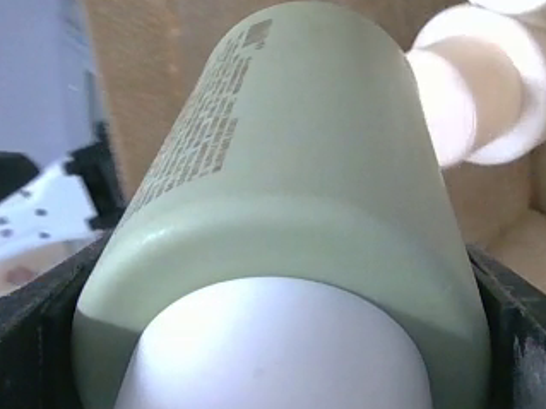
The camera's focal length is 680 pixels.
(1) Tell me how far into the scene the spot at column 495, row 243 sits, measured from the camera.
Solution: 37.4 cm
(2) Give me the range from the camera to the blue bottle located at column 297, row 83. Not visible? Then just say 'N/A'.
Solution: N/A
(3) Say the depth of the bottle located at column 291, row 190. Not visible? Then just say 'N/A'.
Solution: 9.8 cm
